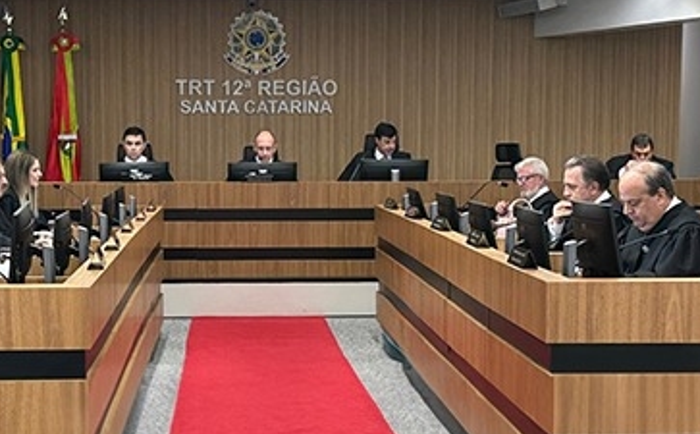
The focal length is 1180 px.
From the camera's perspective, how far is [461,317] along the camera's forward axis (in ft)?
18.9

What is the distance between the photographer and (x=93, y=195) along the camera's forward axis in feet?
31.6

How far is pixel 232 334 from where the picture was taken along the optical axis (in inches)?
346

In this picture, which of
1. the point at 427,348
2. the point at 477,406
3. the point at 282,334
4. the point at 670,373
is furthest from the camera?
the point at 282,334

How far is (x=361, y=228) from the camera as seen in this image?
9.66 metres

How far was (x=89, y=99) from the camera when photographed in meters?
14.2

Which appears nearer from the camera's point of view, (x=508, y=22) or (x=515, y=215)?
(x=515, y=215)

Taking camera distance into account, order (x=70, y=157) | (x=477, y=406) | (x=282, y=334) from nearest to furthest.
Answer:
(x=477, y=406) → (x=282, y=334) → (x=70, y=157)

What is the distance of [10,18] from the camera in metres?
13.7

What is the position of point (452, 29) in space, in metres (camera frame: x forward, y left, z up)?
(14.65, -1.26, 2.32)

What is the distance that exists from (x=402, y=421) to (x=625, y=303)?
90.6 inches

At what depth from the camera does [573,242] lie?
14.5ft

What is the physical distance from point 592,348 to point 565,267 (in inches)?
13.4

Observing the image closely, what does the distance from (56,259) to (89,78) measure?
31.6ft

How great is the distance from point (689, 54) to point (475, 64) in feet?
8.53

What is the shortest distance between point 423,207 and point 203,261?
2.29m

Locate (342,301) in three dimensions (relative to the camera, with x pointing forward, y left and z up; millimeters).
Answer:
(9635, 69, -692)

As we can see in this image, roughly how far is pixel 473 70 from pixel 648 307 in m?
10.8

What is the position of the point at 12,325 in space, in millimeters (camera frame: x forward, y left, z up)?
(4040, 1178, -377)

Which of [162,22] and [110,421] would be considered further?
[162,22]

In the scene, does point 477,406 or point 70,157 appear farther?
point 70,157

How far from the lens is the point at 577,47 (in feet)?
48.6

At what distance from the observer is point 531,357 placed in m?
4.47
